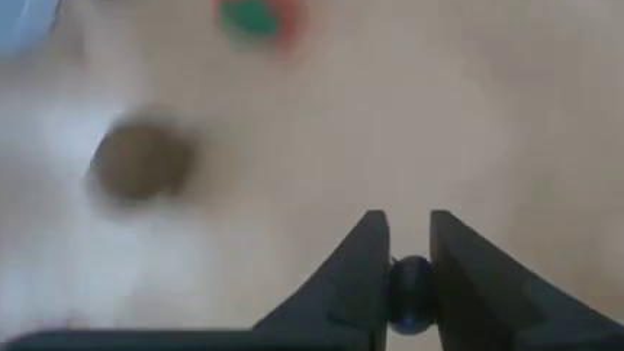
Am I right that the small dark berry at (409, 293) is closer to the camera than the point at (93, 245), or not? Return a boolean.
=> true
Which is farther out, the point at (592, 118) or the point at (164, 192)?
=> My answer is the point at (164, 192).
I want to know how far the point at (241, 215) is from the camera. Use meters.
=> The point at (241, 215) sits about 0.286 metres away.
